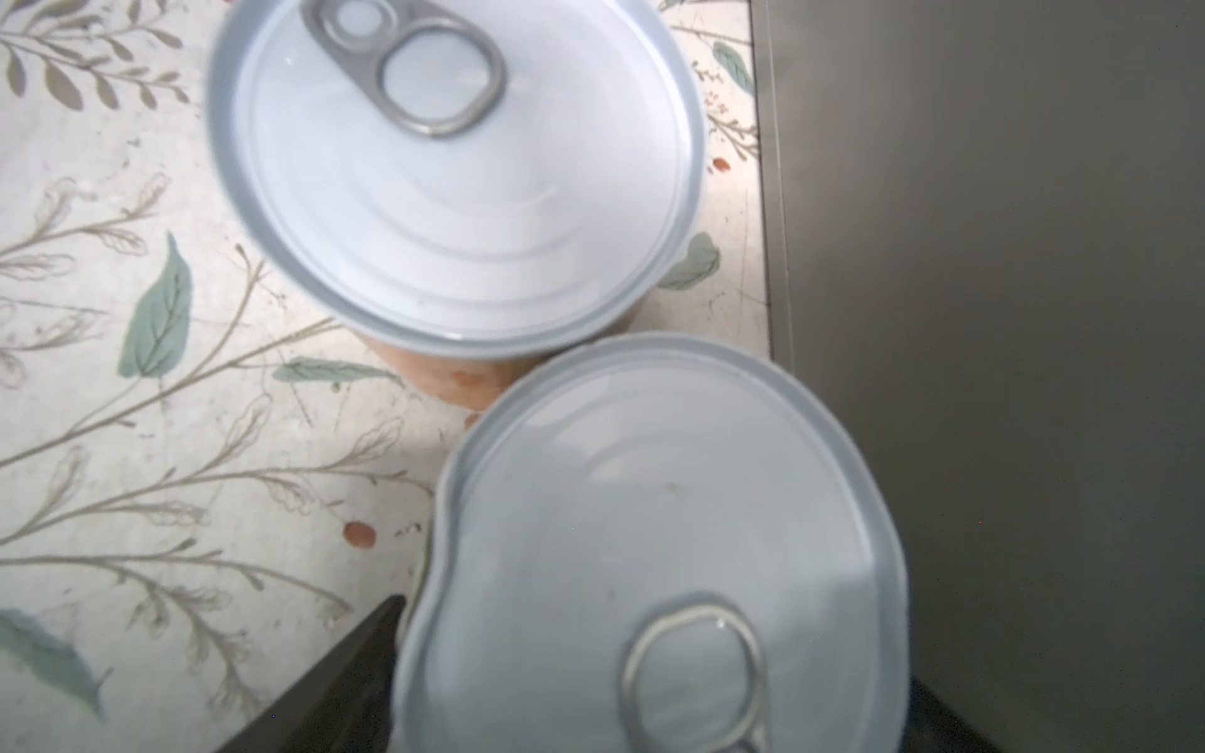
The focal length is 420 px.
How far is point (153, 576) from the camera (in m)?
0.097
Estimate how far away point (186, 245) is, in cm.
11.0
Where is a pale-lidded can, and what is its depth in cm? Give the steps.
Location: (458, 152)
Edge pixels: (233, 204), (699, 204)
Apparent span = 699 - 233 = 466 px
Actual span ≈ 6.9 cm
Distance from the camera = focal length * actual span / apparent span = 420 * 6.9 / 466 = 6.2 cm
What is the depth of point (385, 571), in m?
0.106
